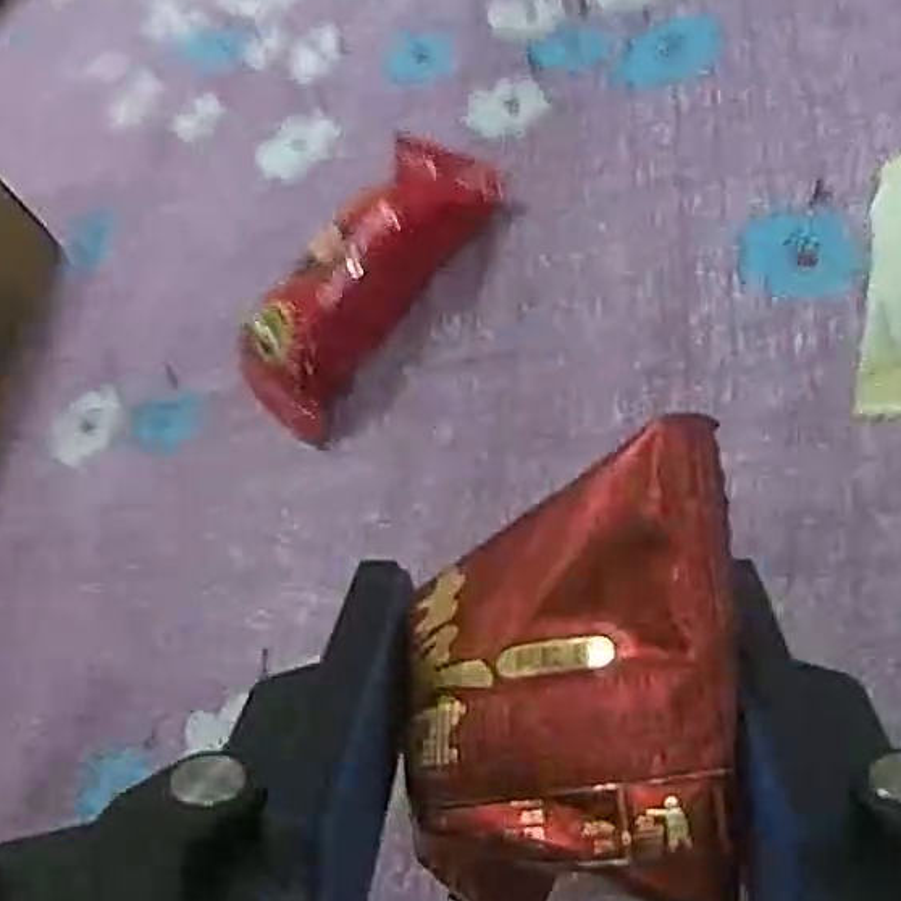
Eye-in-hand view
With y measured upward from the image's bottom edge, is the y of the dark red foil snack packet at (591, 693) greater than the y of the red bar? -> no
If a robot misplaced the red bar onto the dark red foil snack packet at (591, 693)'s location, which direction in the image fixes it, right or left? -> left
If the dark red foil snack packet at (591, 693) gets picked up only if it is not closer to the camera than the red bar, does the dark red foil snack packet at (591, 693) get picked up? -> no
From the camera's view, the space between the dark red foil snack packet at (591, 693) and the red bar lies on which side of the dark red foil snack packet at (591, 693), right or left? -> left
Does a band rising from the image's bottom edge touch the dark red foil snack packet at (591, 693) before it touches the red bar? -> yes
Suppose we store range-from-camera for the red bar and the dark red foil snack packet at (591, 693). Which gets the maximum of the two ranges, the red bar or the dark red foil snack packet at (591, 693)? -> the red bar
